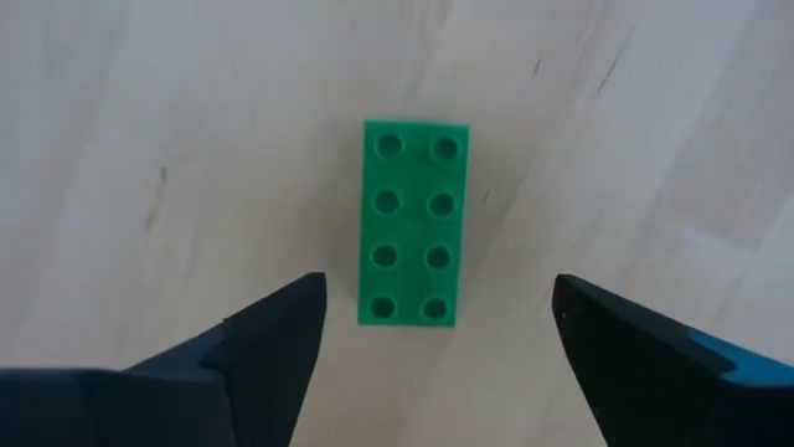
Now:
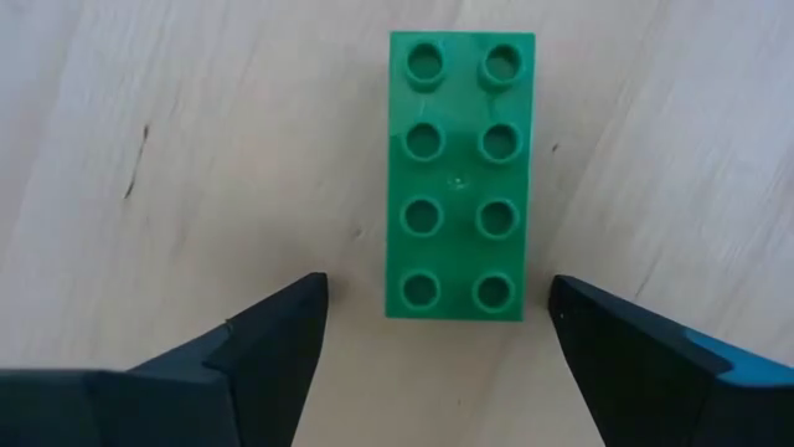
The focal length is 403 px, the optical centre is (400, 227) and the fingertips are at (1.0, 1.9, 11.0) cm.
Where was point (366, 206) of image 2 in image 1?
[343, 229]
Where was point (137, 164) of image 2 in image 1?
[155, 198]
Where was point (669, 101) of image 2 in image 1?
[569, 163]
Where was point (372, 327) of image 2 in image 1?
[347, 329]
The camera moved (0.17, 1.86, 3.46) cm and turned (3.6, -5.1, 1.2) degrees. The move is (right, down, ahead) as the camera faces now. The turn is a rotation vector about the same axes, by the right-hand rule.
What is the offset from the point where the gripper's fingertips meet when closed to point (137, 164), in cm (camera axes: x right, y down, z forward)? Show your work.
In image 1: (155, 198)
Lens distortion: small
Corrected for the turn = (155, 198) rotated by (-3.6, 5.1, -1.2) degrees = (202, 229)
Parallax in x = 202 − 137 = 65 px
Pixels from centre = 202 − 400 = -198 px
Depth = (focal length × move right − pixels from centre × move ahead) ÷ parallax = (403 × 0.17 − (-198) × 3.46) ÷ 65 = (68.51 − (-685.08)) ÷ 65 = 753.59 ÷ 65 = 11.6 cm
Right of the camera = (x − centre x) × depth ÷ focal length = (137 − 400) × 11.6 ÷ 403 = -7.6 cm
Down from the camera = (y − centre y) × depth ÷ focal length = (164 − 227) × 11.6 ÷ 403 = -1.8 cm
From the fingertips = (right, down, depth) − fingertips = (-7.6, -1.8, 11.6) − (1.0, 1.9, 11.0) = (-8.6, -3.7, 0.6) cm
Would the fingertips close on that exact spot? no
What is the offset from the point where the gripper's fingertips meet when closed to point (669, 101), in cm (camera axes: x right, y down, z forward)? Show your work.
In image 1: (569, 163)
Lens distortion: small
Corrected for the turn = (569, 163) rotated by (-3.6, 5.1, -1.2) degrees = (610, 183)
Parallax in y = 183 − 101 = 82 px
Pixels from centre = 183 − 227 = -44 px
Depth = (focal length × move down − pixels from centre × move ahead) ÷ parallax = (403 × 1.86 − (-44) × 3.46) ÷ 82 = (749.58 − (-152.24)) ÷ 82 = 901.82 ÷ 82 = 11.0 cm
Right of the camera = (x − centre x) × depth ÷ focal length = (669 − 400) × 11.0 ÷ 403 = 7.3 cm
Down from the camera = (y − centre y) × depth ÷ focal length = (101 − 227) × 11.0 ÷ 403 = -3.4 cm
From the fingertips = (right, down, depth) − fingertips = (7.3, -3.4, 11.0) − (1.0, 1.9, 11.0) = (6.3, -5.3, 0.0) cm
Would the fingertips close on that exact spot? no
